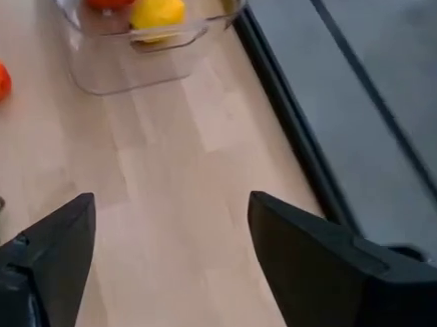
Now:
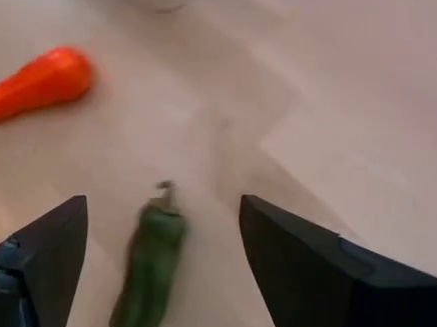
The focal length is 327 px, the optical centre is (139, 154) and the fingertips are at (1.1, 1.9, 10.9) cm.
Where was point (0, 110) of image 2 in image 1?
out of view
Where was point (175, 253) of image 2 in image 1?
out of view
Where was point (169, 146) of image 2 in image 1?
[22, 177]
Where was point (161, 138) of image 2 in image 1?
[21, 168]
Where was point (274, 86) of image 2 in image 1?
[116, 182]
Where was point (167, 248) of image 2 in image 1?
out of view
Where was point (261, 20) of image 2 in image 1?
[136, 137]
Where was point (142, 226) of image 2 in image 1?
out of view
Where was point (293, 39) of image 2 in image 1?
[145, 161]
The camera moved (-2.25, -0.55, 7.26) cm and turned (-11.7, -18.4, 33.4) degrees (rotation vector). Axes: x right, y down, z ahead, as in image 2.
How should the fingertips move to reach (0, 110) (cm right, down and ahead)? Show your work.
In image 1: out of view, so can't triangulate
Depth by eye ≈ 28.7 cm
Right of the camera = (x − centre x) × depth / focal length = (0 − 139) × 28.7 / 327 = -12.2 cm
Down from the camera = (y − centre y) × depth / focal length = (110 − 154) × 28.7 / 327 = -3.9 cm
From the fingertips = (right, down, depth) − fingertips = (-12.2, -3.9, 28.7) − (1.1, 1.9, 10.9) = (-13.3, -5.8, 17.8) cm
Between the fingers? no
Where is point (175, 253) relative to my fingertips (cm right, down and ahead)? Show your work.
In image 1: out of view, so can't triangulate
Depth by eye ≈ 21.7 cm
Right of the camera = (x − centre x) × depth / focal length = (175 − 139) × 21.7 / 327 = 2.4 cm
Down from the camera = (y − centre y) × depth / focal length = (253 − 154) × 21.7 / 327 = 6.6 cm
From the fingertips = (right, down, depth) − fingertips = (2.4, 6.6, 21.7) − (1.1, 1.9, 10.9) = (1.3, 4.7, 10.8) cm
Between the fingers? no
